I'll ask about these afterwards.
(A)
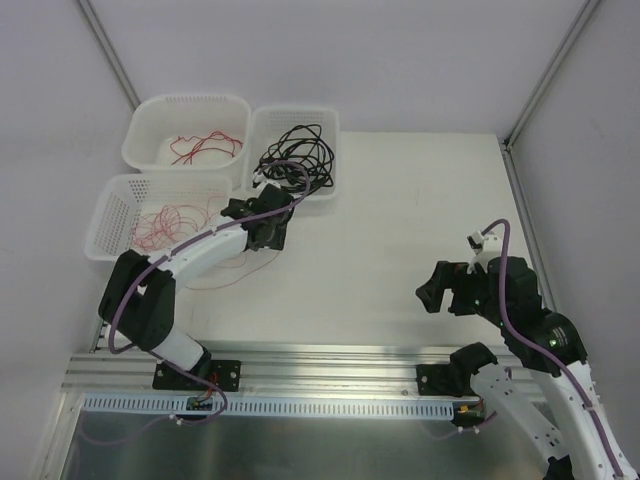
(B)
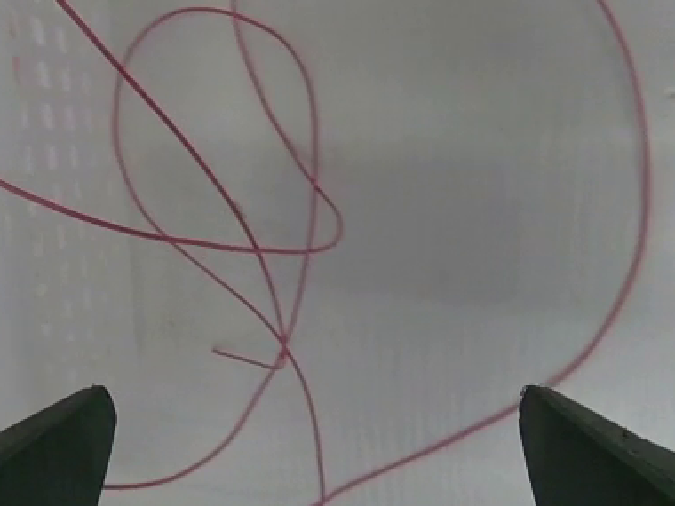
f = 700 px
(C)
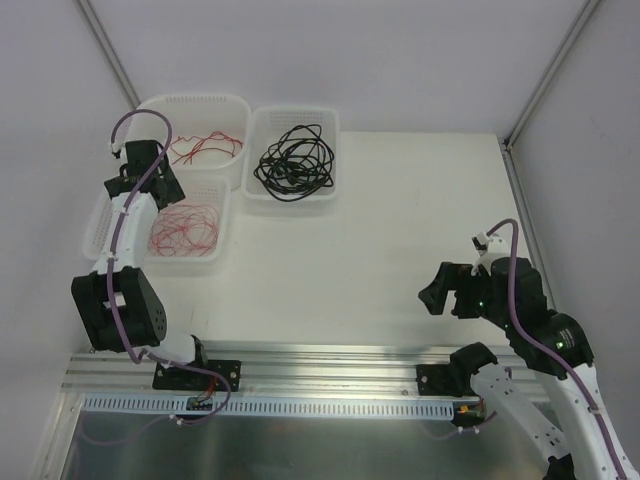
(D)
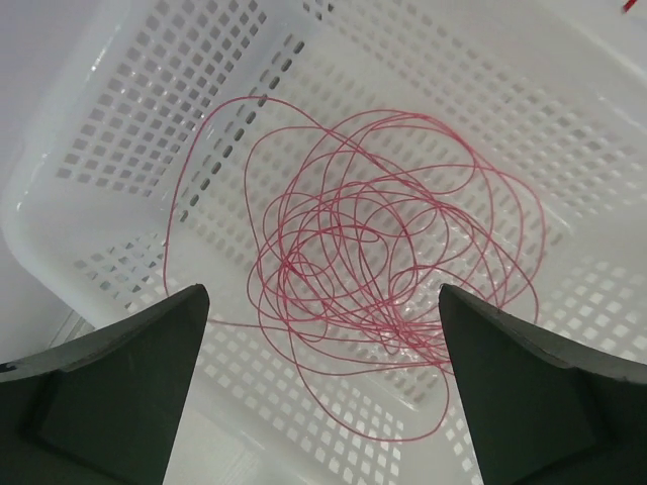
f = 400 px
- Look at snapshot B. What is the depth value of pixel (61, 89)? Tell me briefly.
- The distance between the lens and pixel (61, 89) is 24.9 cm.
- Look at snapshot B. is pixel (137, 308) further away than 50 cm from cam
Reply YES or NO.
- NO
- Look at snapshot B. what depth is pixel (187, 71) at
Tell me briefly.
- The distance from the camera to pixel (187, 71) is 23.6 cm.
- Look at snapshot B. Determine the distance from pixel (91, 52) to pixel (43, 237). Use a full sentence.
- The segment joining pixel (91, 52) and pixel (43, 237) has a length of 7.0 cm.
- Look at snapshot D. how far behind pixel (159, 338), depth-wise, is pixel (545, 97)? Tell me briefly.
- The extra depth of pixel (545, 97) over pixel (159, 338) is 10.2 cm.
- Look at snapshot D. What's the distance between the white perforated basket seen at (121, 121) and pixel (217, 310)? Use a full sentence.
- The actual distance between the white perforated basket seen at (121, 121) and pixel (217, 310) is close to 14.5 cm.
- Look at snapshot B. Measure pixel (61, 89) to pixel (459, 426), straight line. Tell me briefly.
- distance from pixel (61, 89) to pixel (459, 426) is roughly 18.0 cm
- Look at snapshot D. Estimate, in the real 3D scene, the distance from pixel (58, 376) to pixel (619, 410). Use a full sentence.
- Pixel (619, 410) lies at a distance from pixel (58, 376) of about 9.1 cm.
